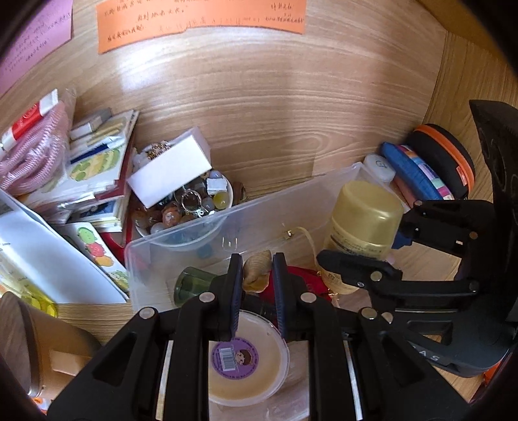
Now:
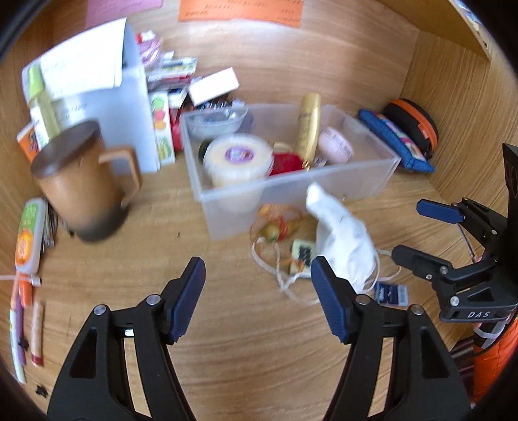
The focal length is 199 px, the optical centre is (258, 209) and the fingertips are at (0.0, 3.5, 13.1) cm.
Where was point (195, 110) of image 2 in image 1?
[149, 219]
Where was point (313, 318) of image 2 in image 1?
out of view
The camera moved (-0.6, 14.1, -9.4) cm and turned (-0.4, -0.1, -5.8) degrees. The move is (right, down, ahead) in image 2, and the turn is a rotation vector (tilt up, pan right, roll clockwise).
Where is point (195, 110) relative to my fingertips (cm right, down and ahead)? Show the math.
Match in image 1: (149, 219)
Lens distortion: too large to triangulate
Estimated depth ≈ 26.4 cm
Right of the camera ≈ -9.7 cm
Down from the camera ≈ -15.1 cm
Offset = (right, down, depth) − fingertips = (-9.7, -15.1, 26.4) − (0.0, 3.5, 13.1) = (-9.7, -18.6, 13.3) cm
If I closed now, would that point be between the fingertips? no
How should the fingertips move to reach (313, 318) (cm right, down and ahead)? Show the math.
Match in image 1: out of view, so can't triangulate
Estimated depth ≈ 15.5 cm
Right of the camera ≈ 4.9 cm
Down from the camera ≈ 9.8 cm
Offset = (right, down, depth) − fingertips = (4.9, 9.8, 15.5) − (0.0, 3.5, 13.1) = (4.9, 6.3, 2.4) cm
If I closed now, would that point be between the fingertips? no
